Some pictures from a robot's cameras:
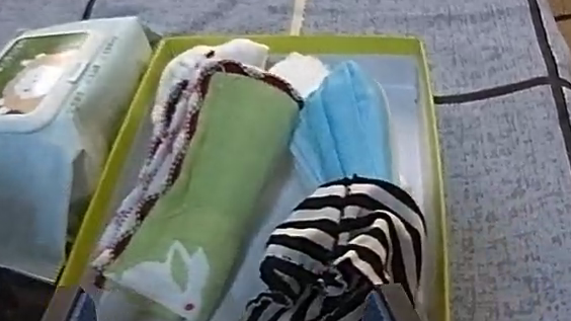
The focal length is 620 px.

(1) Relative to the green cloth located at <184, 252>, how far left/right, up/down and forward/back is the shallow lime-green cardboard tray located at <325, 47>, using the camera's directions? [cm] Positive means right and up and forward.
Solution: (7, 10, 10)
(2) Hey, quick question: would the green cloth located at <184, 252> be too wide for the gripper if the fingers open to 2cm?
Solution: Yes.
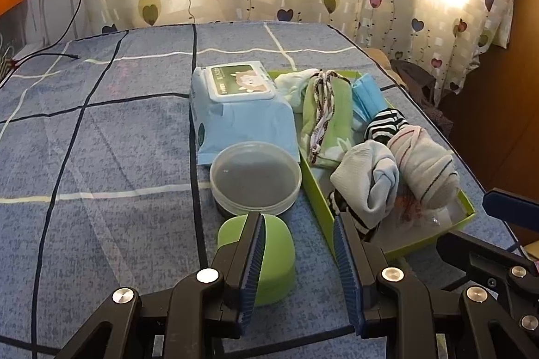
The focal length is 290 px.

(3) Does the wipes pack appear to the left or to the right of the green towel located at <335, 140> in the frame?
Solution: left
